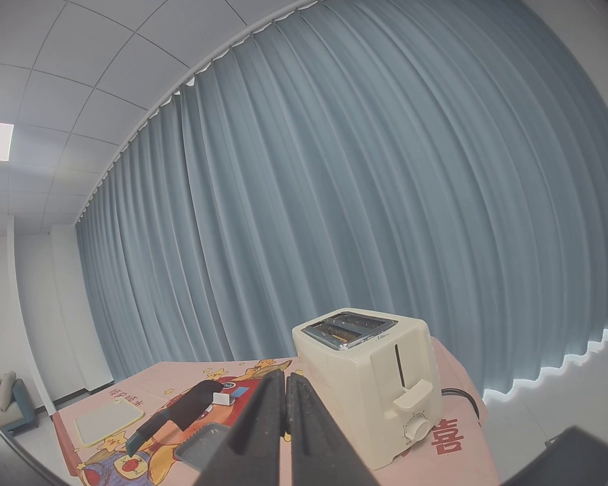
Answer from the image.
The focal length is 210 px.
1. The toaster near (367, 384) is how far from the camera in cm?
17.6 cm.
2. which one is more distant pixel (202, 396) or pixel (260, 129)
Pixel (260, 129).
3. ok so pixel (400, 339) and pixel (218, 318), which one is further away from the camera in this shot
Pixel (218, 318).
